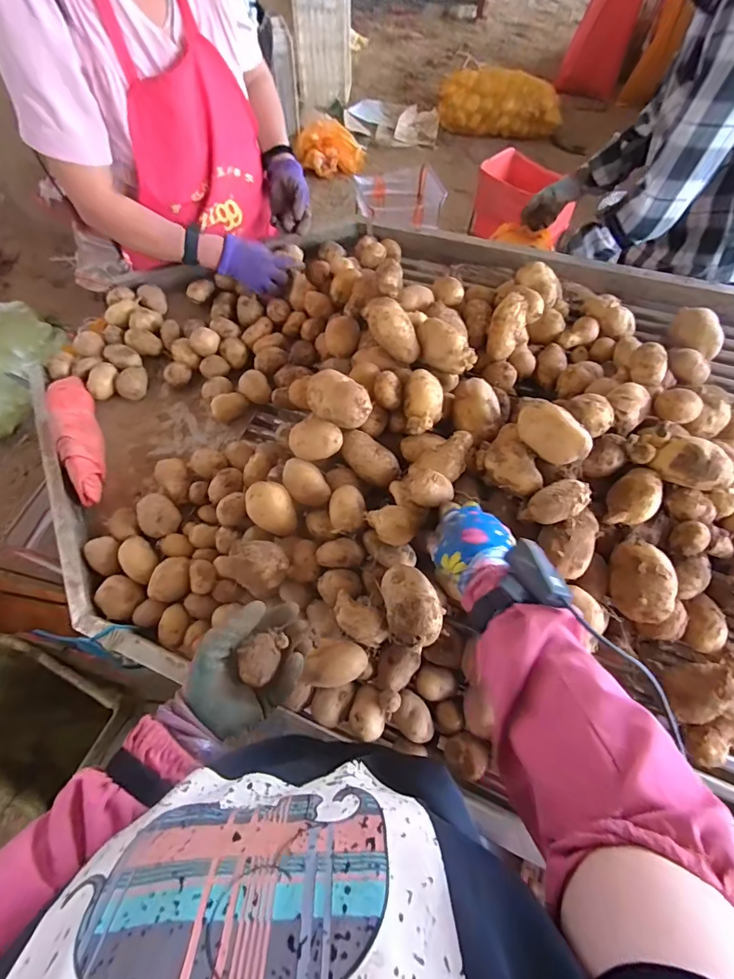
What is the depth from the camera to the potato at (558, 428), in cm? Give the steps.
Edges: (522, 402), (583, 460)
Actual span across the line of sight ≈ 11.2 cm
Apparent span = √((583 − 522)² + (460 − 402)²) = 84 px
Focal length ≈ 440 px
Distance from the camera = focal length × actual span / apparent span = 440 × 11.2 / 84 = 58.7 cm
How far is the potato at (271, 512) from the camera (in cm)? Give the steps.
Edges: (273, 482), (273, 535)
Actual span across the line of sight ≈ 7.9 cm
Apparent span = 535 − 482 = 53 px
Distance from the camera = focal length × actual span / apparent span = 440 × 7.9 / 53 = 65.6 cm
